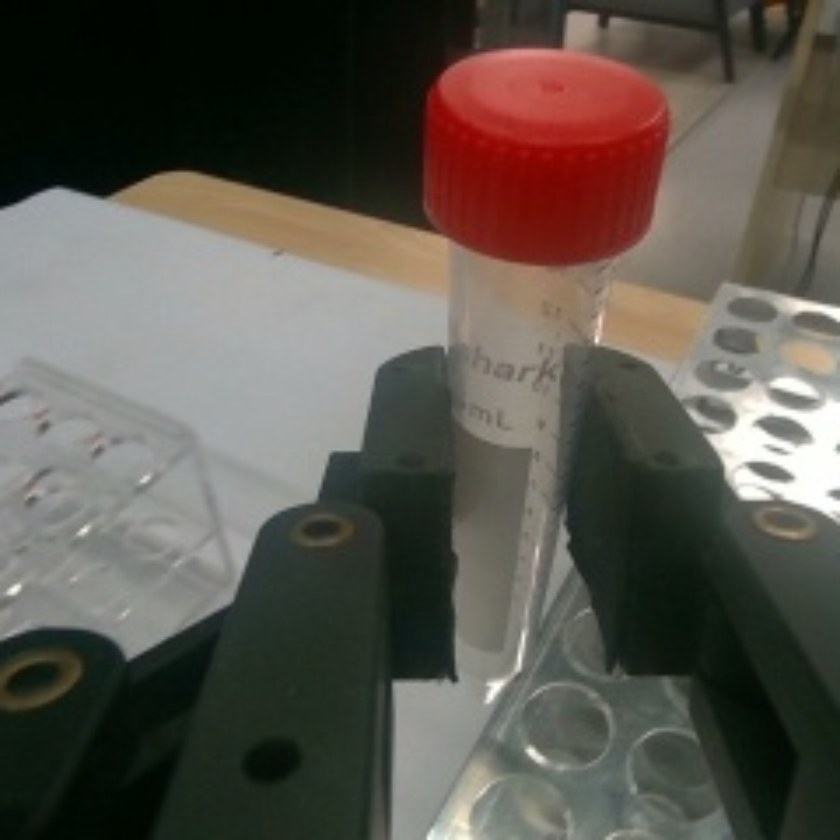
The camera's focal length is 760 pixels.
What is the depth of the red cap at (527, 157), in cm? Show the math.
Real span ≈ 1.9 cm
Opposite edges: (425, 157), (663, 157)
Span in pixels = 663 - 425 = 238 px
Distance = focal length · real span / span in pixels = 760 · 1.9 / 238 = 6.1 cm
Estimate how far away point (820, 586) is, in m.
0.06
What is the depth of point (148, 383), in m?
0.37
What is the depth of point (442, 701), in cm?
24.2
